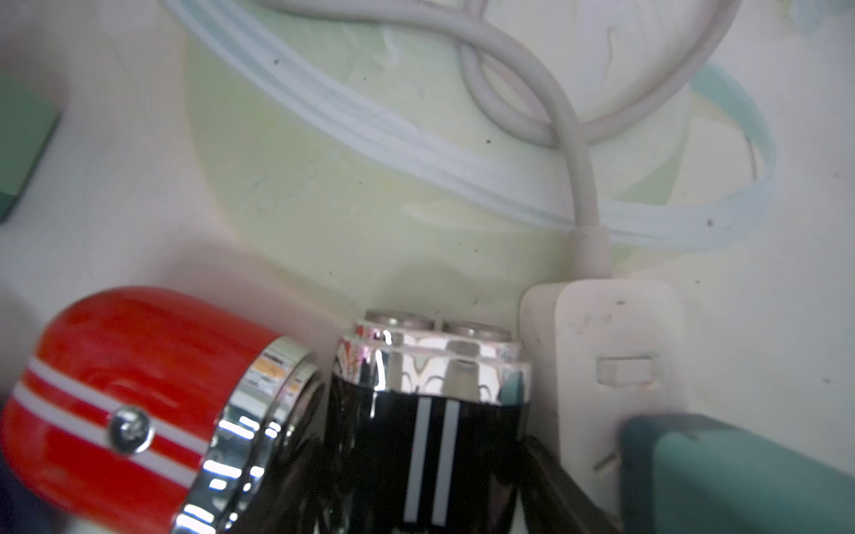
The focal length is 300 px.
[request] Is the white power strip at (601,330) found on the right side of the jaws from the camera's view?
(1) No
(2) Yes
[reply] (2) Yes
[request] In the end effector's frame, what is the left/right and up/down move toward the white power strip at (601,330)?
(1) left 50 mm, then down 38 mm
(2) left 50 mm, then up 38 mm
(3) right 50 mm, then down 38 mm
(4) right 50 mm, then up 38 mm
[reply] (4) right 50 mm, then up 38 mm
